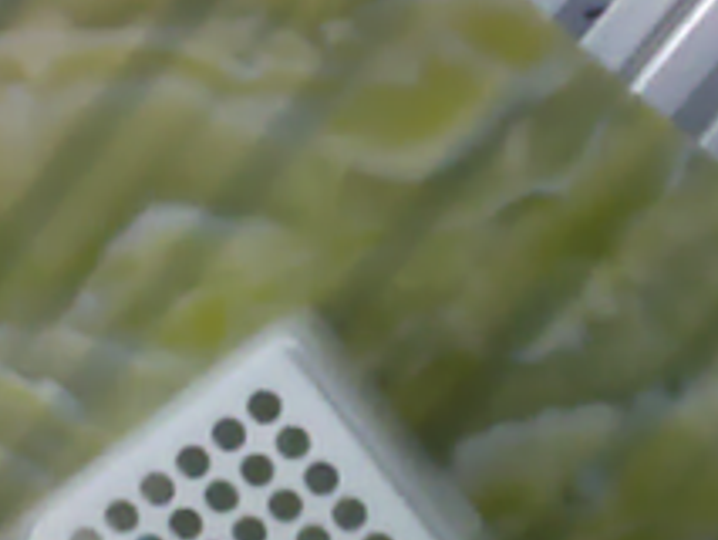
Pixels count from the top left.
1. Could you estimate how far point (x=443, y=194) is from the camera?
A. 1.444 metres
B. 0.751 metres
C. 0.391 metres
C
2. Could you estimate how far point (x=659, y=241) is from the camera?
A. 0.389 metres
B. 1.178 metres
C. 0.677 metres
A
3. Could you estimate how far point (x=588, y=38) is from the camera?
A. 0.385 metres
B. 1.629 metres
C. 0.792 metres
A
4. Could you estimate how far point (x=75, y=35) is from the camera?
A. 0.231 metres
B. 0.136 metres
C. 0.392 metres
C
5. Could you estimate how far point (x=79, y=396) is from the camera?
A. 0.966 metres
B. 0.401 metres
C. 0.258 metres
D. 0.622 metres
B
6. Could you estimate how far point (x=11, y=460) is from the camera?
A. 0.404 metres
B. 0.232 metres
A
